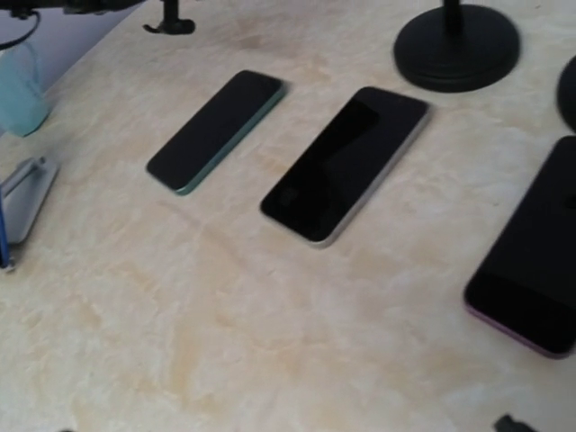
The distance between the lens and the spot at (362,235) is 312 mm.
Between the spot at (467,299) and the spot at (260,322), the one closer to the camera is the spot at (467,299).
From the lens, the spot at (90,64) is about 656 mm away.
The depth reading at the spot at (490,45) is 348 mm.
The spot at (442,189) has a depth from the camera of 309 mm.
